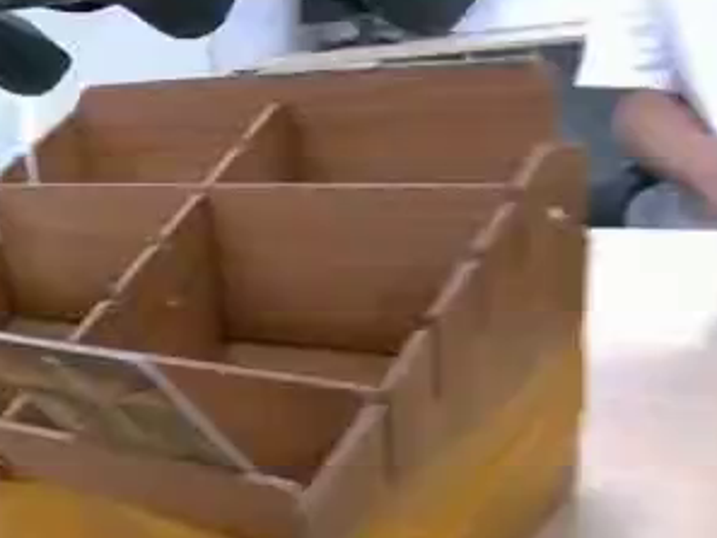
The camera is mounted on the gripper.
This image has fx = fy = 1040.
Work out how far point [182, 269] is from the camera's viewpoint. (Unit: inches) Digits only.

12.4

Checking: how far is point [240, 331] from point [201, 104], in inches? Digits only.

3.6

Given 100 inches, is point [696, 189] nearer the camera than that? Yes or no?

Yes.

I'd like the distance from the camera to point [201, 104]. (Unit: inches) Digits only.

14.8

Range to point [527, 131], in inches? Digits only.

12.6

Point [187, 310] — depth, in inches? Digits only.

12.6

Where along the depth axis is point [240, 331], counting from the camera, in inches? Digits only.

13.1

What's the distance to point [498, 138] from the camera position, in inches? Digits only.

12.8

